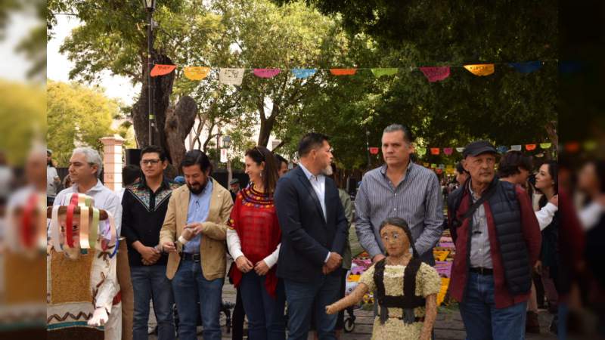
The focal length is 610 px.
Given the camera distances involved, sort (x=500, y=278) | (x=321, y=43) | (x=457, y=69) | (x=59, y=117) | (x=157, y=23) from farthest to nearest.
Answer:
(x=59, y=117) → (x=321, y=43) → (x=457, y=69) → (x=157, y=23) → (x=500, y=278)

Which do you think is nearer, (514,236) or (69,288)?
(69,288)

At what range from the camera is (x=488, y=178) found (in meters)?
4.43

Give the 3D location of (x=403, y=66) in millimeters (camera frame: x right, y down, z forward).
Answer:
(3492, -3570, 21203)

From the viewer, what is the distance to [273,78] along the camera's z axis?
1325 inches

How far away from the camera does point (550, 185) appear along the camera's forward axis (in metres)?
5.32

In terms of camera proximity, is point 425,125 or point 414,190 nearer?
point 414,190

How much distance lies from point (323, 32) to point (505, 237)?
29.9 metres

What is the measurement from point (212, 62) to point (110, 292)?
26.9m

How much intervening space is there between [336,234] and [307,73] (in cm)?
1197

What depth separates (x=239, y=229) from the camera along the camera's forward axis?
17.9 feet

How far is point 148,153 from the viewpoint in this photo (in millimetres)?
5809

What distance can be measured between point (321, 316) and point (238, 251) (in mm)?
903

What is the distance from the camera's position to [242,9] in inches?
1239

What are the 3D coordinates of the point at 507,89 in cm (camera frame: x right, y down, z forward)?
(540, -213, 1619)

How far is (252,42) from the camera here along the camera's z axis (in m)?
31.3

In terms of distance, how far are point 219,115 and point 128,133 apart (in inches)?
1284

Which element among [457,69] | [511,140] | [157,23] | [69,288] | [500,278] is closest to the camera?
[69,288]

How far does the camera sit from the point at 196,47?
2869 centimetres

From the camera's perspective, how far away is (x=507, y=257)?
171 inches

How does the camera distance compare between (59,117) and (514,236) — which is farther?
(59,117)

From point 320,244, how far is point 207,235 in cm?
113

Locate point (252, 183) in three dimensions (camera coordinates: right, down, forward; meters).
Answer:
(-0.45, 0.12, 5.57)
